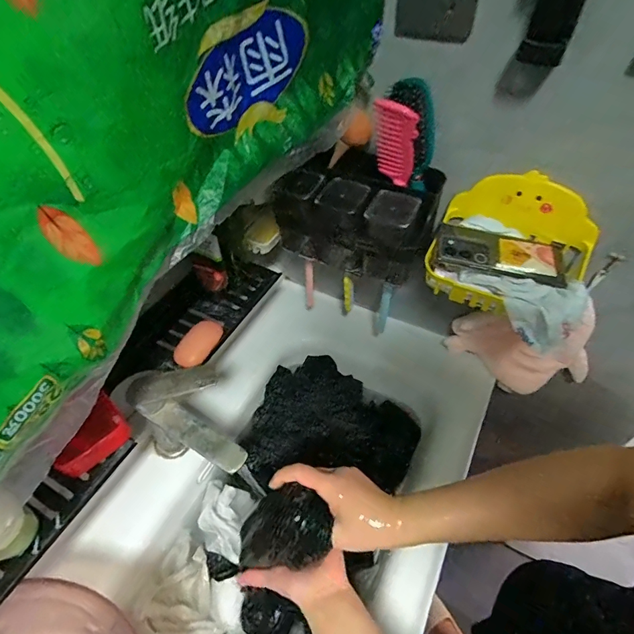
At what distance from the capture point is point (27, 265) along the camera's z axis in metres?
0.270

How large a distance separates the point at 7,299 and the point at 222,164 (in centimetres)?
23.5

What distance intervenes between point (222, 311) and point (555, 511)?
0.503 metres

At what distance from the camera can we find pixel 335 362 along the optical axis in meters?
0.811

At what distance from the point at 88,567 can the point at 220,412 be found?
0.279m

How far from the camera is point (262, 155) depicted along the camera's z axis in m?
0.452

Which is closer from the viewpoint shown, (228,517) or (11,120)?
(11,120)

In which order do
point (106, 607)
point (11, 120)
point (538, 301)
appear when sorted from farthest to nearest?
point (538, 301) → point (106, 607) → point (11, 120)

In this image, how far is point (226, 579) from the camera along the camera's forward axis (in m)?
0.590

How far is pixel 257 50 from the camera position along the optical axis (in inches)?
15.74

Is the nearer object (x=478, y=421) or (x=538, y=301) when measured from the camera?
(x=538, y=301)

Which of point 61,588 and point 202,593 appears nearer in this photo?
point 61,588

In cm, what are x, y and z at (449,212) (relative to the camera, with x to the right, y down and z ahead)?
(19.3, -15.3, 59.8)

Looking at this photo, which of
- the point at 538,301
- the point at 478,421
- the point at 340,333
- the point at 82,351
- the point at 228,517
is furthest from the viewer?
the point at 340,333

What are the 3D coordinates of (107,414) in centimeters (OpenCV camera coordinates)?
(-26.2, 12.2, 51.3)

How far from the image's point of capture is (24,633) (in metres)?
0.469

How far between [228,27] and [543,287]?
450mm

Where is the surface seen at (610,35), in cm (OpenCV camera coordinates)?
(27.1, -26.1, 38.0)

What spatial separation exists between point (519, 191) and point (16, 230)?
54.1 cm

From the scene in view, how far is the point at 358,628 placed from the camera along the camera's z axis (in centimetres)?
38.9

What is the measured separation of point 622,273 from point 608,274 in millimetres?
15

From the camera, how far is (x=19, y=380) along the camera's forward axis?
273mm

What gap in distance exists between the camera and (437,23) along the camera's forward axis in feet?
1.564
